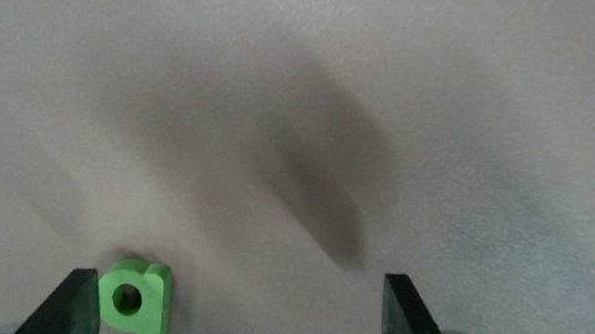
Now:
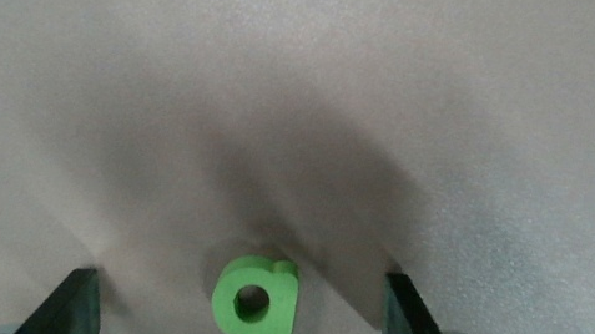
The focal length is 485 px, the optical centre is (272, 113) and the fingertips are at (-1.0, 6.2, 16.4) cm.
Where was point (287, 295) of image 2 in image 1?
[155, 293]
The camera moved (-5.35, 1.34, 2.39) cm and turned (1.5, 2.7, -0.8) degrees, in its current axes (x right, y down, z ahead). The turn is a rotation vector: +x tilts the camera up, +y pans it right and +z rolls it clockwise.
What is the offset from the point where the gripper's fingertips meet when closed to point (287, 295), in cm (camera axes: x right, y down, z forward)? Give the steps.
Same point in image 1: (155, 293)
Lens distortion: small
Corrected for the turn = (155, 293) rotated by (-1.5, -2.7, 0.8) degrees = (127, 308)
Parallax in x = 127 - 287 = -160 px
Pixels from centre = 127 - 272 = -145 px
Depth = (focal length × move right - pixels from centre × move ahead) / parallax = (485 × (-5.35) - (-145) × 2.39) / (-160) = (-2594.75 - (-346.55)) / (-160) = -2248.2 / (-160) = 14.1 cm
Right of the camera = (x - centre x) × depth / focal length = (287 - 272) × 14.1 / 485 = 0.4 cm
Down from the camera = (y - centre y) × depth / focal length = (295 - 113) × 14.1 / 485 = 5.3 cm
From the fingertips = (right, down, depth) - fingertips = (0.4, 5.3, 14.1) - (-1.0, 6.2, 16.4) = (1.4, -0.9, -2.3) cm
Between the fingers? maybe
